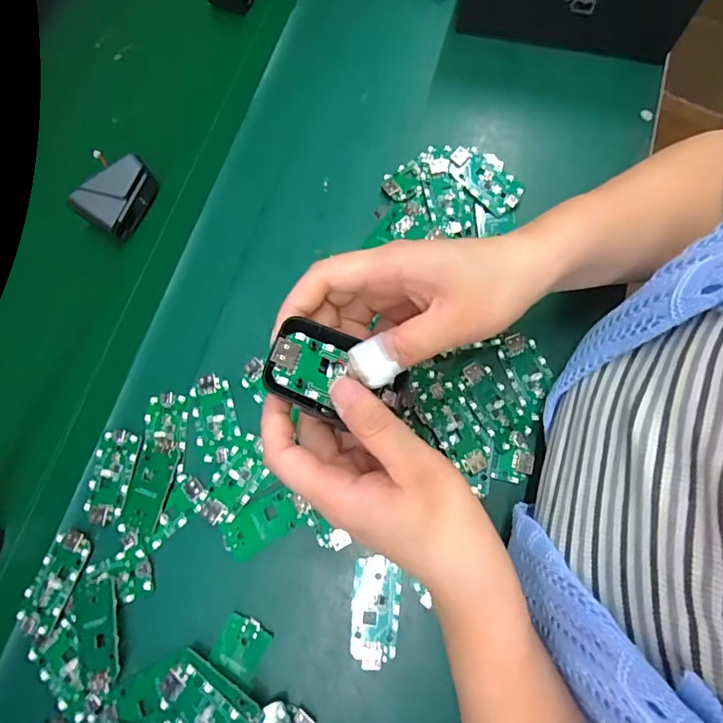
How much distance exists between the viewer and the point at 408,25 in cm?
42.8

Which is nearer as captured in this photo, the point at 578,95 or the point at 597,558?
the point at 597,558

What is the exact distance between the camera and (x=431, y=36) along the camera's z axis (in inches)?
16.66

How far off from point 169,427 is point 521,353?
26.6cm

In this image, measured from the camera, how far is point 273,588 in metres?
0.307

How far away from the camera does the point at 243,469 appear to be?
1.059 feet

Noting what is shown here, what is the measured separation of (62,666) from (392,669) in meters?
0.213

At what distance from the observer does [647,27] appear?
0.434 metres

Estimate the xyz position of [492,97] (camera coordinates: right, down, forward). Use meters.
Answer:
(0.116, -0.234, 0.405)

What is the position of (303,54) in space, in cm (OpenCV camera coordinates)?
(-5.7, -30.3, 45.0)

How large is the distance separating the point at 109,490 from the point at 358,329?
221mm

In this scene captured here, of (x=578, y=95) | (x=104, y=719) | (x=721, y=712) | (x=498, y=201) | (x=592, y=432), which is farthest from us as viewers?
(x=578, y=95)

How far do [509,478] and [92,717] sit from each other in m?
0.305

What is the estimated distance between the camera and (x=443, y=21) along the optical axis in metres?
0.425

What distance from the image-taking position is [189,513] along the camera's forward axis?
321mm

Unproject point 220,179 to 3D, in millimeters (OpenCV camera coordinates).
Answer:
(-127, -165, 413)

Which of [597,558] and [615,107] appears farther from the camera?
[615,107]

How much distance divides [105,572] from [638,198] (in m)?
0.411

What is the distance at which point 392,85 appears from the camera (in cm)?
42.0

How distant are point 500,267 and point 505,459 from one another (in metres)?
0.156

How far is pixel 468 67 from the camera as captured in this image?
0.422 metres

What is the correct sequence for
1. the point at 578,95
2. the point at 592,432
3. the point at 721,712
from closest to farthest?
1. the point at 721,712
2. the point at 592,432
3. the point at 578,95

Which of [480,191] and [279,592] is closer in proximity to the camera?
[279,592]
